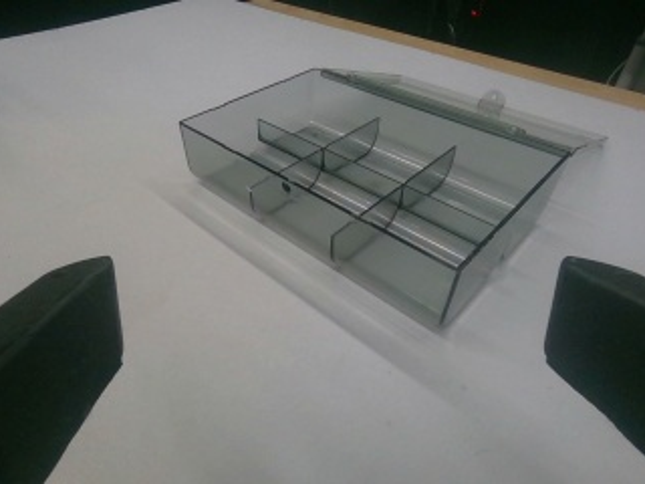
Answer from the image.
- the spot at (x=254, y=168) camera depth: 22.6 centimetres
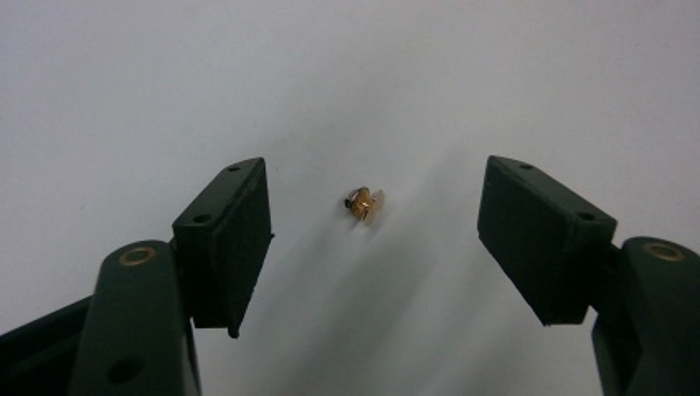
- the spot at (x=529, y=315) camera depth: 12.4 centimetres
